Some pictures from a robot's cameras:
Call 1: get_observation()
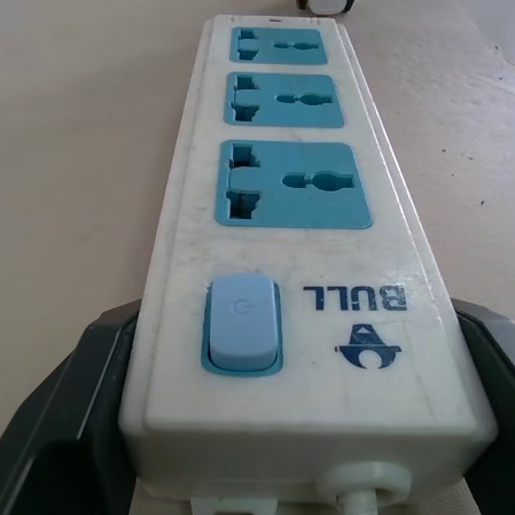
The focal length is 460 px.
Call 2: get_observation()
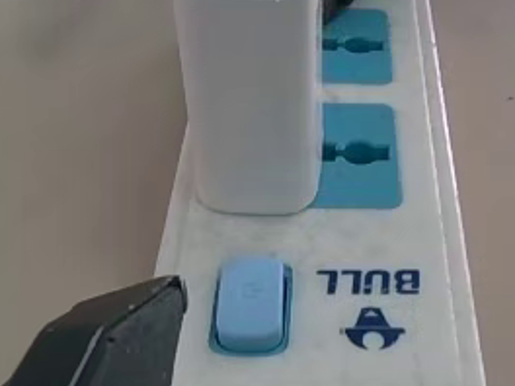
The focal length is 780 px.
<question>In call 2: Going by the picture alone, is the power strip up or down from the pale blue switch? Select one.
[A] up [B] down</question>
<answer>[B]</answer>
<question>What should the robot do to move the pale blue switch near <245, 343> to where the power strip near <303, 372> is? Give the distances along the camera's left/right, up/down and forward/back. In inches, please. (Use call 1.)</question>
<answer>right by 0.4 inches; down by 0.2 inches; back by 0.0 inches</answer>
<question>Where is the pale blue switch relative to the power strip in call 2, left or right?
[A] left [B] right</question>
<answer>[A]</answer>
